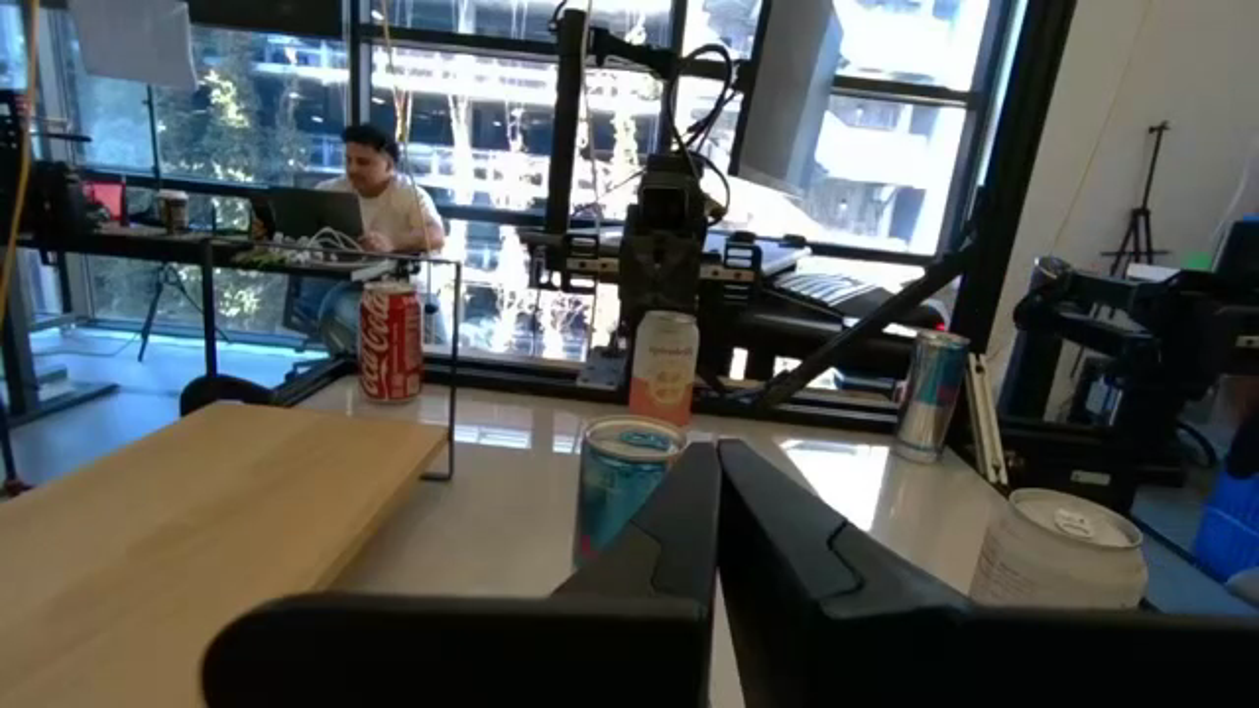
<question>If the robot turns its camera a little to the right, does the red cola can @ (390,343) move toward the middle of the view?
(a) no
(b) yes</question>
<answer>a</answer>
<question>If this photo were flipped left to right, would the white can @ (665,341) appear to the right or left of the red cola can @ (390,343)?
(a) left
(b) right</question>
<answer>a</answer>
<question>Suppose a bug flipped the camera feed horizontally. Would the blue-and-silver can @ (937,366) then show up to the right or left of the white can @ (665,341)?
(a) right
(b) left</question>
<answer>b</answer>
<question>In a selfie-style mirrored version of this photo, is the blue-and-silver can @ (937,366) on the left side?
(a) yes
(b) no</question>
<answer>a</answer>
